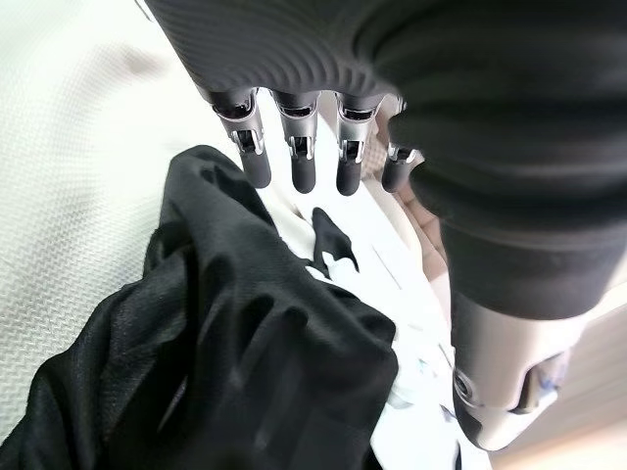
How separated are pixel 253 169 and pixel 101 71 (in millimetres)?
232

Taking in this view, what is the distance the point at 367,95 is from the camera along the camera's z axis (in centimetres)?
8.7

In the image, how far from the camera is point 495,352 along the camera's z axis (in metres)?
0.069

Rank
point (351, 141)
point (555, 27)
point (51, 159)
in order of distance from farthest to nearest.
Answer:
point (51, 159), point (351, 141), point (555, 27)

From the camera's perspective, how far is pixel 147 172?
0.255m

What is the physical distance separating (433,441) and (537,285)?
10.32 inches

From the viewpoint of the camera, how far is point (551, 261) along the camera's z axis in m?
0.054

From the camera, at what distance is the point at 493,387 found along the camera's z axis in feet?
0.243

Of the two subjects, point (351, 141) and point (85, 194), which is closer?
point (351, 141)

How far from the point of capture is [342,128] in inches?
5.69

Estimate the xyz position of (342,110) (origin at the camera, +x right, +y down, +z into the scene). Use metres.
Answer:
(0.008, -0.062, 0.133)

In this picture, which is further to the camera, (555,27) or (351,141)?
(351,141)

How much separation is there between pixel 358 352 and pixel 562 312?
0.138 meters

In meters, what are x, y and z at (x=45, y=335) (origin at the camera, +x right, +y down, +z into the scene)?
(-0.139, 0.041, 0.151)

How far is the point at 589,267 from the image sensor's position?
0.174 ft

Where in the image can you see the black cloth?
(226, 372)

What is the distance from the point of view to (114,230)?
0.205m

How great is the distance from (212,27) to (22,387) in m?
0.174
